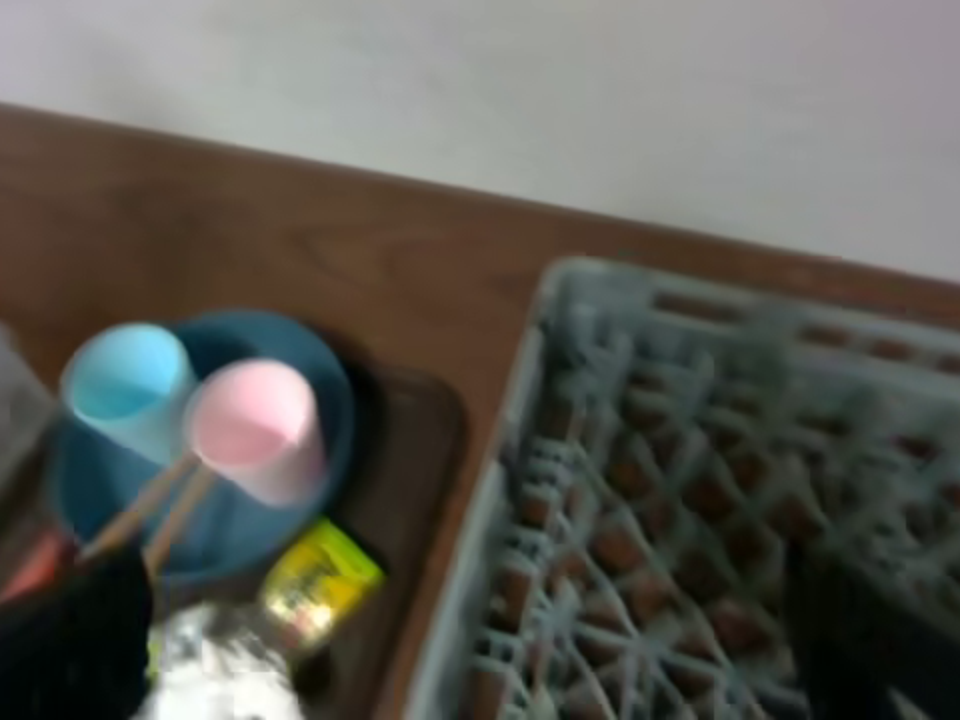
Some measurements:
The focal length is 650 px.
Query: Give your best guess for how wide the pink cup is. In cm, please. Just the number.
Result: 8.0
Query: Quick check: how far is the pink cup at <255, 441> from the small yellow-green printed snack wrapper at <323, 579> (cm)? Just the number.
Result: 9.9
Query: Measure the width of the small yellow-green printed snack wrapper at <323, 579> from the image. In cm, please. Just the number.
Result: 6.9
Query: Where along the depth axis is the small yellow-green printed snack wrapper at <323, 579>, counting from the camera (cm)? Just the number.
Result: 41.8
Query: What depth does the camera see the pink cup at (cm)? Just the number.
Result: 42.0
